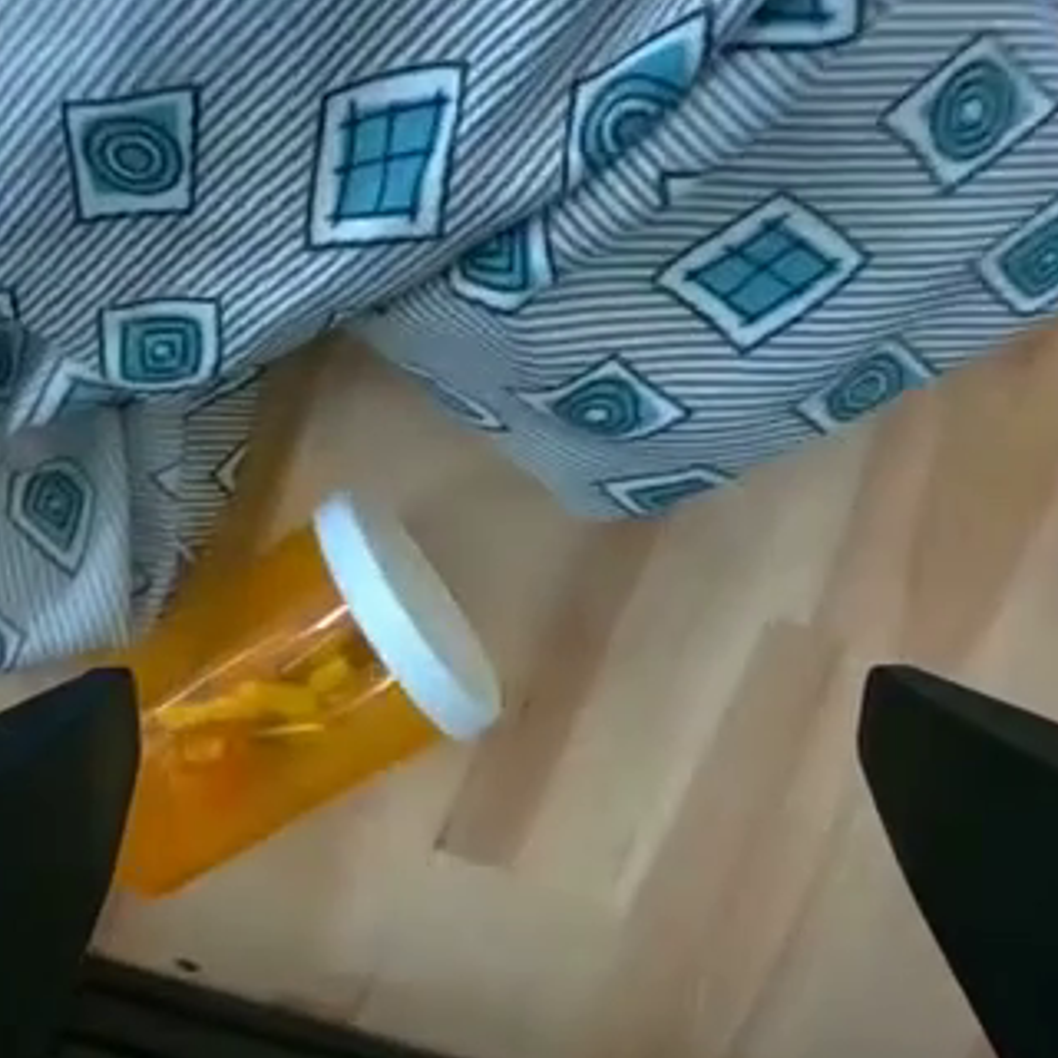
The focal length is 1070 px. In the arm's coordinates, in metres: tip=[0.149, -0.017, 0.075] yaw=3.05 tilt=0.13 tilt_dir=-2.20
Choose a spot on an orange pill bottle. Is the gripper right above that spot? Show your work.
Orange pill bottle: at (285, 699)
Where the gripper would land: (433, 506)
Error right in the picture ≈ -0.026 m
Error up in the picture ≈ -0.020 m
Picture right, in the arm's axes = (cos(yaw), sin(yaw)) = (cos(3.05), sin(3.05)) = (-0.996, 0.091)
Picture up, in the arm's axes = (-sin(yaw), cos(yaw)) = (-0.091, -0.996)
Move = error right × picture right + error up × picture up = -0.026 × (-0.996, 0.091) + (-0.020) × (-0.091, -0.996) = (0.028, 0.018) m
New position = tip + move = (0.149, -0.017) + (0.028, 0.018) = (0.177, 0.001) m
Length of the move = √(0.028² + 0.018²) = 0.033 m
Lined up (within 0.02 m)? 0.033 ≥ 0.02, so no
